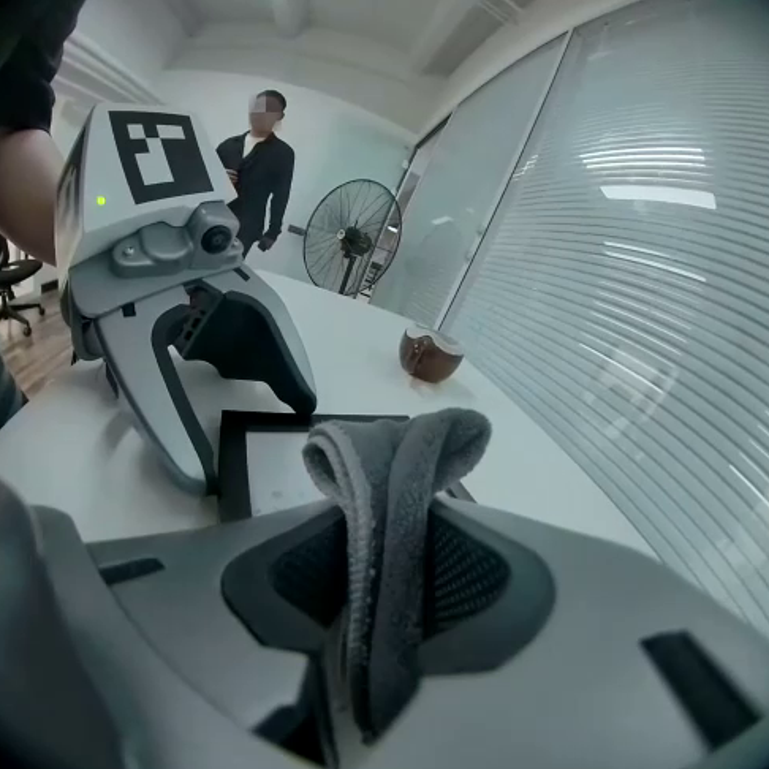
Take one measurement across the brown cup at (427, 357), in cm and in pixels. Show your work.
Real span ≈ 6.7 cm
Edges: (418, 377), (439, 334)
Span in the image = sqrt((439 - 418)^2 + (377 - 334)^2) = 48 px
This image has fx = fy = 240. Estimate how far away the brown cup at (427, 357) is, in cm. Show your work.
Depth = focal length * real span / span in the image = 240 * 6.7 / 48 = 33.5 cm
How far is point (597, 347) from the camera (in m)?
0.345
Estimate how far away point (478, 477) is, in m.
0.204
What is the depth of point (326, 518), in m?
0.076
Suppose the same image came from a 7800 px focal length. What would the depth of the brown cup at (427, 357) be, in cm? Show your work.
Depth = focal length * real span / span in the image = 7800 * 6.7 / 48 = 1088.8 cm
